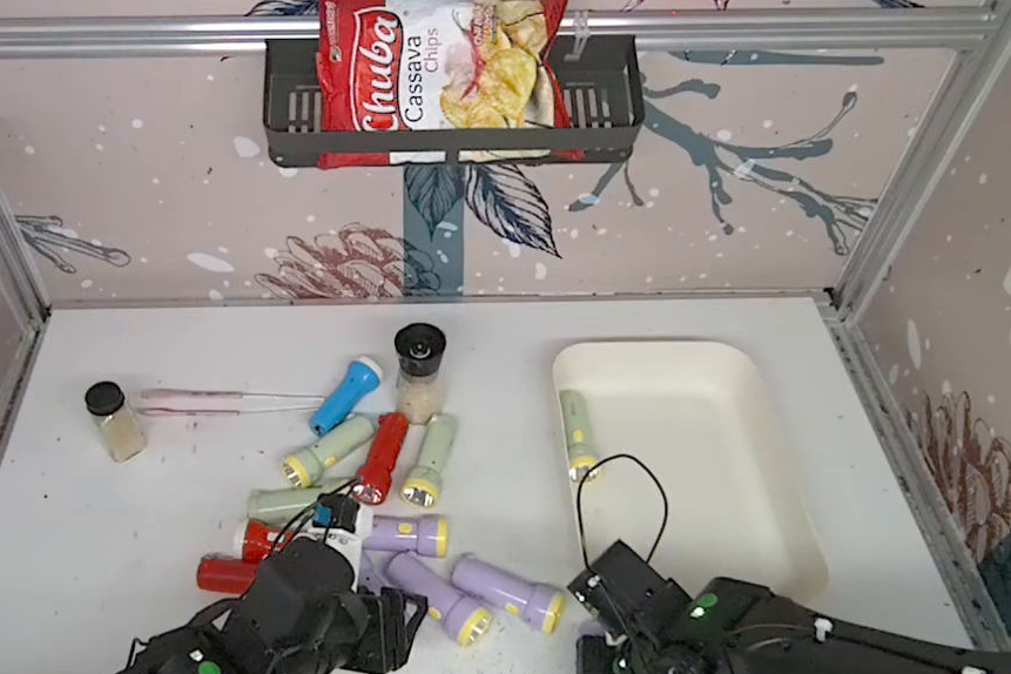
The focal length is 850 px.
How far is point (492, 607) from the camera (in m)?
0.912
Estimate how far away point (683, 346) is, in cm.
108.1
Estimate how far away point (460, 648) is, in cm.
89.4
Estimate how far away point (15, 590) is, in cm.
96.6
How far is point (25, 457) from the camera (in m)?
1.076
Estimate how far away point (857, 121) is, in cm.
106.0
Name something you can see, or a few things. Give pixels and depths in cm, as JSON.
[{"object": "aluminium frame profile", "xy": [598, 34], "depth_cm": 95.8}, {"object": "red cassava chips bag", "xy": [386, 60], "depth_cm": 88.6}]
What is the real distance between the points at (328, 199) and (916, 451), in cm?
84.6
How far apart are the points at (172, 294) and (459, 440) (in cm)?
50.2
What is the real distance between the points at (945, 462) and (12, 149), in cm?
123.5
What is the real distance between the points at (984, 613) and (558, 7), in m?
0.834
